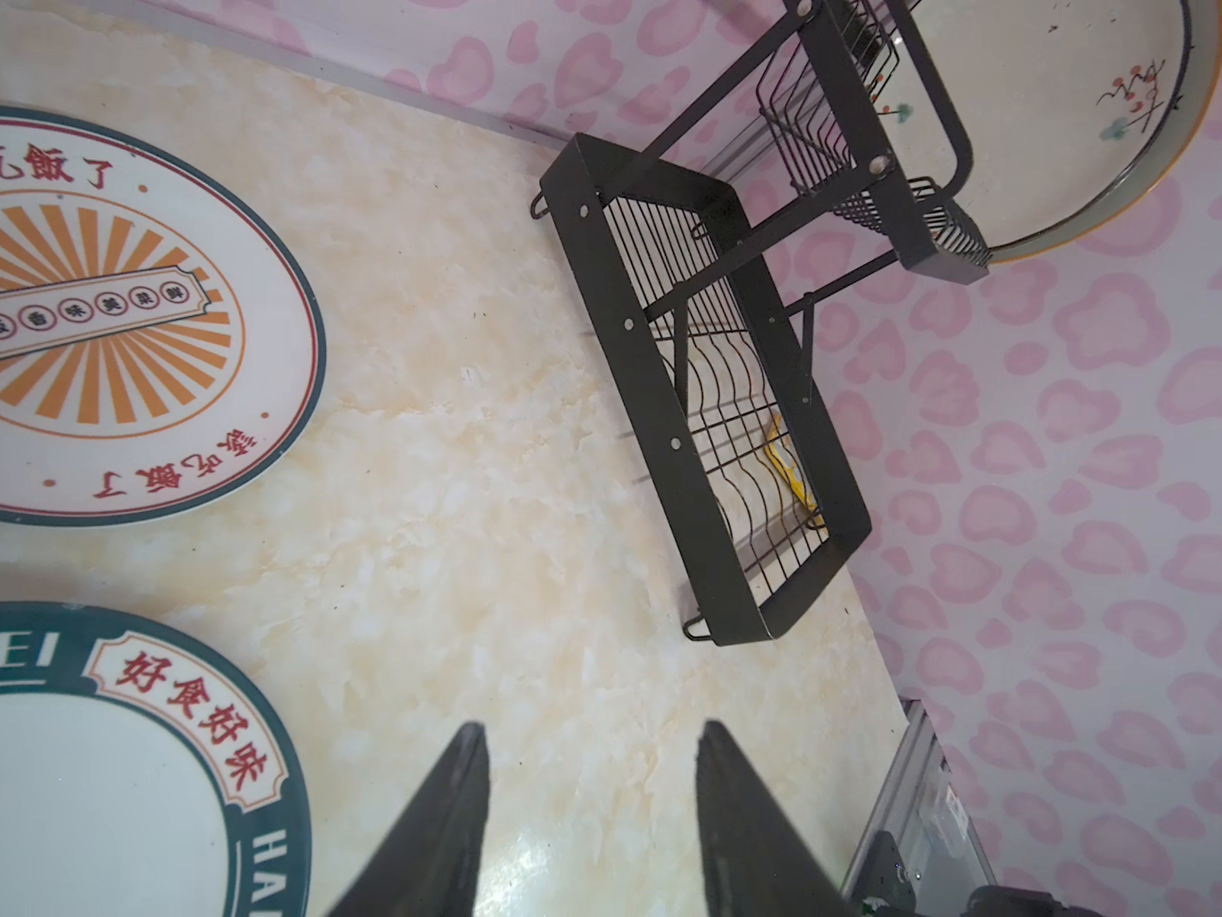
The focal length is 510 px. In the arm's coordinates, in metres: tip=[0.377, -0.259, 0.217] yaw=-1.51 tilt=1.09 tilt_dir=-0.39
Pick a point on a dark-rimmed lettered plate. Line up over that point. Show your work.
Dark-rimmed lettered plate: pixel (34, 793)
Spot straight below the gripper: (295, 744)
Gap right in the picture ≈ -0.082 m
Gap up in the picture ≈ -0.012 m
Picture right, in the arm's axes = (cos(yaw), sin(yaw)) = (cos(-1.51), sin(-1.51)) = (0.061, -0.998)
Picture up, in the arm's axes = (-sin(yaw), cos(yaw)) = (0.998, 0.061)
Move = gap right × picture right + gap up × picture up = -0.082 × (0.061, -0.998) + (-0.012) × (0.998, 0.061) = (-0.017, 0.081) m
Target = tip + move = (0.377, -0.259) + (-0.017, 0.081) = (0.360, -0.178) m
Length of the move = √((-0.017)² + 0.081²) = 0.083 m
Lined up before moving (within 0.02 m)? 0.083 ≥ 0.02, so no
